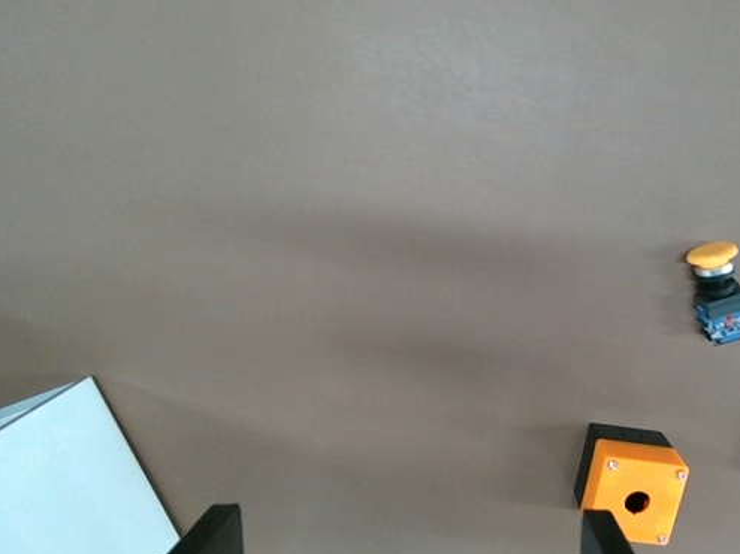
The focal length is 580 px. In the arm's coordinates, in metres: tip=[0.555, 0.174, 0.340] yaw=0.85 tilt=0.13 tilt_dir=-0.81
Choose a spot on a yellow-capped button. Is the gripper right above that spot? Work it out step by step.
Yellow-capped button: at (709, 257)
Where the gripper would land: (443, 283)
Gap right in the picture ≈ 0.216 m
Gap up in the picture ≈ 0.025 m
Picture right, in the arm's axes = (cos(yaw), sin(yaw)) = (cos(0.85), sin(0.85)) = (0.660, 0.751)
Picture up, in the arm's axes = (-sin(yaw), cos(yaw)) = (-0.751, 0.660)
Move = gap right · picture right + gap up · picture up = 0.216 · (0.660, 0.751) + 0.025 · (-0.751, 0.660) = (0.124, 0.179) m
Target = tip + move = (0.555, 0.174) + (0.124, 0.179) = (0.679, 0.353) m
Length of the move = √(0.124² + 0.179²) = 0.218 m
Lined up (within 0.02 m)? 0.218 ≥ 0.02, so no
